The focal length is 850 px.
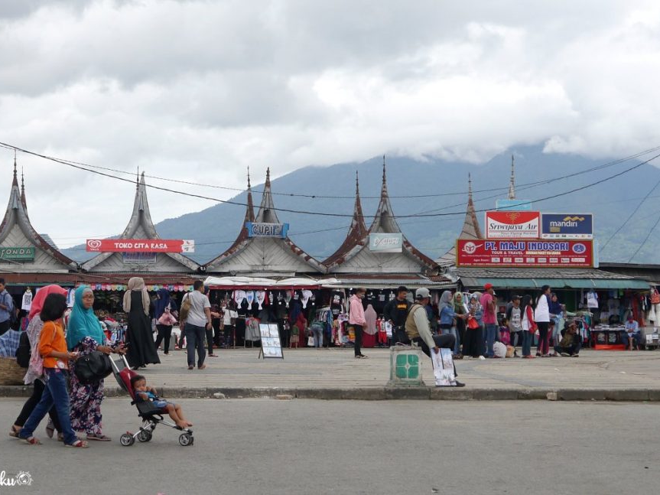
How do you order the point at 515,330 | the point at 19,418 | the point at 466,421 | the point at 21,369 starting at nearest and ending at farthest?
the point at 19,418
the point at 466,421
the point at 21,369
the point at 515,330

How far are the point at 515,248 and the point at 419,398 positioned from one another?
21.6m

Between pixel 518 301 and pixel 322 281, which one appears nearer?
pixel 518 301

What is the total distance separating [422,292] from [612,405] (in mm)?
3412

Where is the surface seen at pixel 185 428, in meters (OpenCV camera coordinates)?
(-1.43, 1.80, 8.47)

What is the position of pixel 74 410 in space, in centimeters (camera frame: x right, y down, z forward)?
(-264, 169, 884)

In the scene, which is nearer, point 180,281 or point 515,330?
point 515,330

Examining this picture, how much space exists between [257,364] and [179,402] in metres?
6.45

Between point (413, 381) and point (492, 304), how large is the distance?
9700 mm

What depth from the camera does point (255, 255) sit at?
36704 millimetres

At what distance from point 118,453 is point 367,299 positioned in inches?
953

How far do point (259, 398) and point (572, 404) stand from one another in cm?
472

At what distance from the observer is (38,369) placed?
336 inches

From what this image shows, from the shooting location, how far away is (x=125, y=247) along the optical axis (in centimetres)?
3535

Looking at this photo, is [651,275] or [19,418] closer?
[19,418]

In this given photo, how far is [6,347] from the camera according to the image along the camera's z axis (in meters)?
12.5

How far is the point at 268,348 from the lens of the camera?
67.7ft

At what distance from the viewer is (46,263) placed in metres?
35.8

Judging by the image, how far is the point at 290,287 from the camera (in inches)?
1172

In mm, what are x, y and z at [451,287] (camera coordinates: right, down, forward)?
(4520, 1478, 31697)

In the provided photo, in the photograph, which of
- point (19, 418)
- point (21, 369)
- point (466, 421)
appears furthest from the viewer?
point (21, 369)

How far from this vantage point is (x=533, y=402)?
12961 millimetres

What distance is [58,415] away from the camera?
8.49 meters
